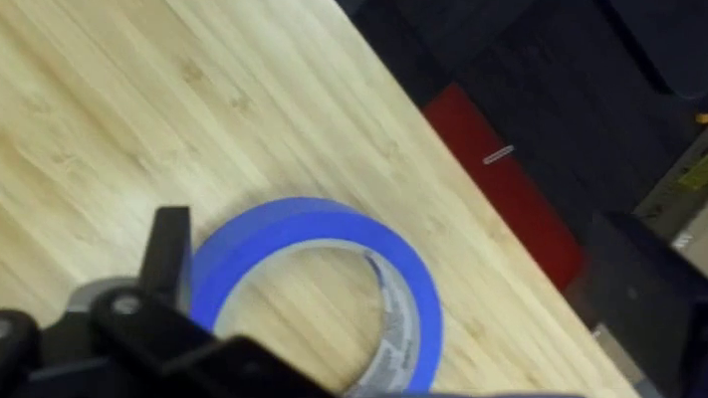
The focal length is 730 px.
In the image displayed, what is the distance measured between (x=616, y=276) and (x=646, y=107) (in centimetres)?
139.8

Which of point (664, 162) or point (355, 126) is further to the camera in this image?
point (664, 162)

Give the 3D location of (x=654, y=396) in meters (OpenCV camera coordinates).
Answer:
(0.525, 0.347, 1.410)

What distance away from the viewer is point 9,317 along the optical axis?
10.5 centimetres

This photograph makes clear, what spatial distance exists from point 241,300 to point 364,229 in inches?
2.27

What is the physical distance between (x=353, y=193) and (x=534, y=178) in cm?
113.7

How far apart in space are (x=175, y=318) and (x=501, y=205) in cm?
129.3

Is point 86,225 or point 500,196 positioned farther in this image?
point 500,196

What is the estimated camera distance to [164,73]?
0.848 ft

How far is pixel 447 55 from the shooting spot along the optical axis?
49.94 inches

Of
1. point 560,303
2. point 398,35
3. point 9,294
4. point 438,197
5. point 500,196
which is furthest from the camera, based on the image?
point 500,196

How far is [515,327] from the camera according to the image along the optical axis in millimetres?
340

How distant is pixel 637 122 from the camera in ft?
4.76

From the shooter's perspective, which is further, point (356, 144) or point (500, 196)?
point (500, 196)

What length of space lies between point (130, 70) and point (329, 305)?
0.407 ft

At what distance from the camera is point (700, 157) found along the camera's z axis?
1.45m

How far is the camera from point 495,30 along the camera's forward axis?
1298 mm

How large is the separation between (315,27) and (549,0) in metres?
1.15

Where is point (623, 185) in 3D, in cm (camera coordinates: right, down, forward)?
(50.4, -2.9, 146.4)

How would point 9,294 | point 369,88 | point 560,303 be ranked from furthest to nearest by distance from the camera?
point 560,303 → point 369,88 → point 9,294

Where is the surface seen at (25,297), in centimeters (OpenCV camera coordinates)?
(-11.9, 3.6, 25.6)

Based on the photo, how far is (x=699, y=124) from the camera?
4.928 feet

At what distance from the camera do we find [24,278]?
254mm
